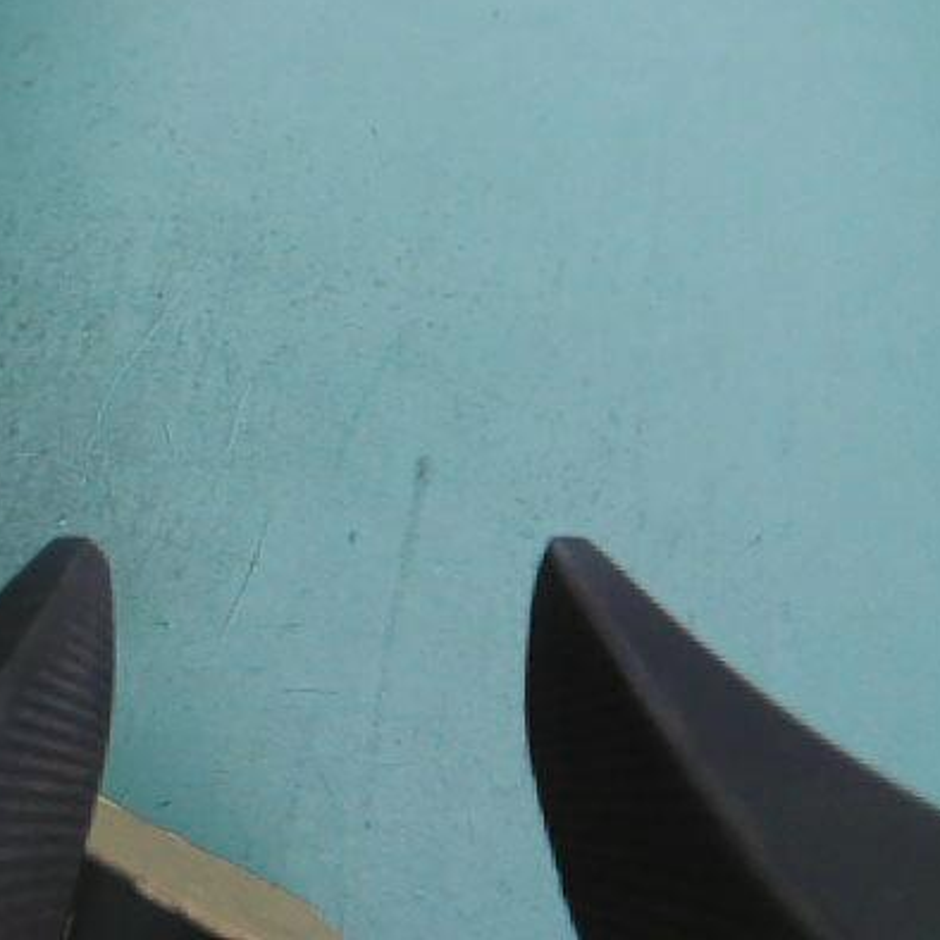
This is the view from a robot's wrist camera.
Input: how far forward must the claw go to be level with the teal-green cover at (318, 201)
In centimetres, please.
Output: 35.9
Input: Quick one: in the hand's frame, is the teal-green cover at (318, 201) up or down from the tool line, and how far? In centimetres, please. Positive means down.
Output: 5.3
